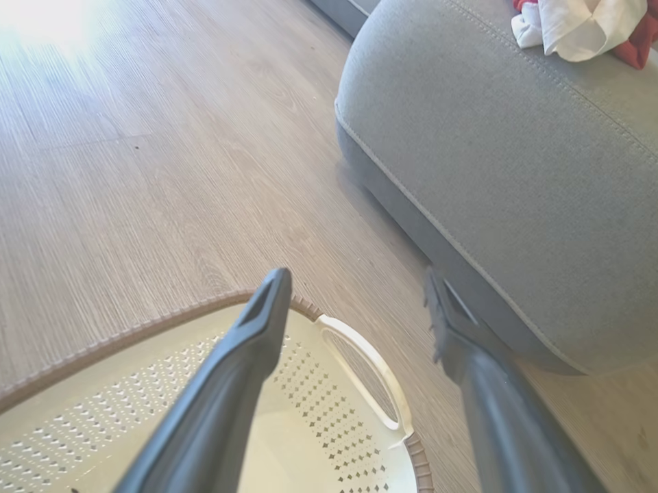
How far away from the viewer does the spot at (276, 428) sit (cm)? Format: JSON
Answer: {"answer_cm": 36}
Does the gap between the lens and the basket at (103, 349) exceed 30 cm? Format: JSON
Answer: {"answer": false}
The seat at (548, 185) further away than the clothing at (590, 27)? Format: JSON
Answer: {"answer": true}
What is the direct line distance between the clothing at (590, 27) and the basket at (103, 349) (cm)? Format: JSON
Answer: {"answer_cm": 47}
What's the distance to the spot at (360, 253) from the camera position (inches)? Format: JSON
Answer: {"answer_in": 21}
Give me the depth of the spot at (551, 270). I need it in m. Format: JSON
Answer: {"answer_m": 0.36}
